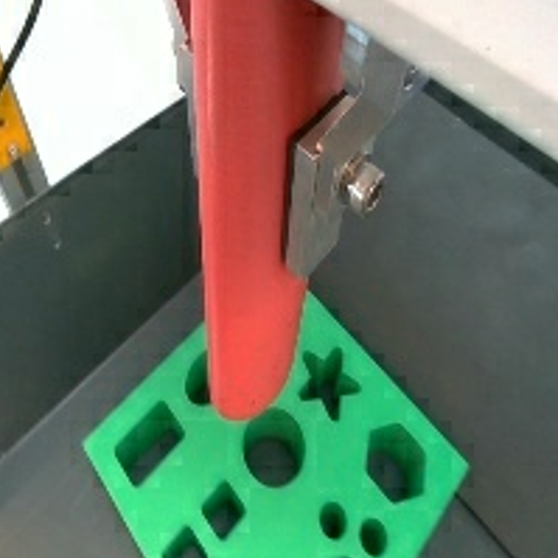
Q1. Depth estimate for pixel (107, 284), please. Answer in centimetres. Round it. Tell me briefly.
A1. In camera coordinates, pixel (107, 284) has a depth of 42cm.

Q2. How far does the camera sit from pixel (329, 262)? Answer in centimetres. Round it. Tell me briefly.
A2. From the lens, pixel (329, 262) is about 47cm away.

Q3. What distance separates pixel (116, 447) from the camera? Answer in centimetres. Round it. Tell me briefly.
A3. Judging by eye, pixel (116, 447) is 35cm from the camera.

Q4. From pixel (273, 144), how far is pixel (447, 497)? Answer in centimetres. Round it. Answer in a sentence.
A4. A straight line from pixel (273, 144) to pixel (447, 497) would be 32cm long.

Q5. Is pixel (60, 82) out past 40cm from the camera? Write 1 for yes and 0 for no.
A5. 1

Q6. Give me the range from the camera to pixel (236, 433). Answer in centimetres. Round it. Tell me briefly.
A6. The camera sees pixel (236, 433) at a depth of 37cm.

